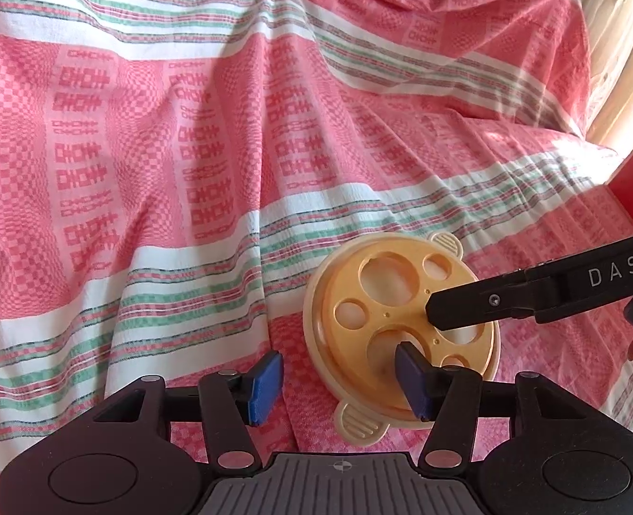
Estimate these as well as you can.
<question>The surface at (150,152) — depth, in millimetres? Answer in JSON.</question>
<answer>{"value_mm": 221}</answer>
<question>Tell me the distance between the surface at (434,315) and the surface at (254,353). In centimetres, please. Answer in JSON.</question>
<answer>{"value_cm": 10.0}</answer>
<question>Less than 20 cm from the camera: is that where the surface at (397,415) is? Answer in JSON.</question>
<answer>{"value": true}</answer>
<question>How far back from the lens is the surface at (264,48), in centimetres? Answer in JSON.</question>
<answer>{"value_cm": 27.9}</answer>
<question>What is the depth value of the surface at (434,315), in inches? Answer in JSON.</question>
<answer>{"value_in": 6.0}</answer>
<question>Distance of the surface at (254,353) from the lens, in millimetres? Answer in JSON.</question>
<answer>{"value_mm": 190}</answer>
